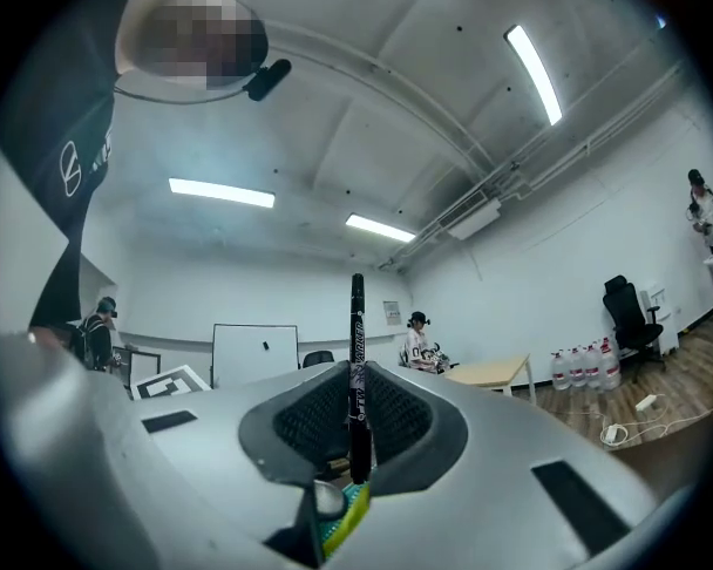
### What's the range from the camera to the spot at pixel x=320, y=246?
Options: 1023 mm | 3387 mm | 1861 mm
3387 mm

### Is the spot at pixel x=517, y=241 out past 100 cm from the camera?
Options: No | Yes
Yes

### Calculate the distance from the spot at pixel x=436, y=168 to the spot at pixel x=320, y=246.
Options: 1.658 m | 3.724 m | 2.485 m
2.485 m

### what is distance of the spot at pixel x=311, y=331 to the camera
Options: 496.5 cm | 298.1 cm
298.1 cm

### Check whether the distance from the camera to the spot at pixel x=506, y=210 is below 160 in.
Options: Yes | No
Yes

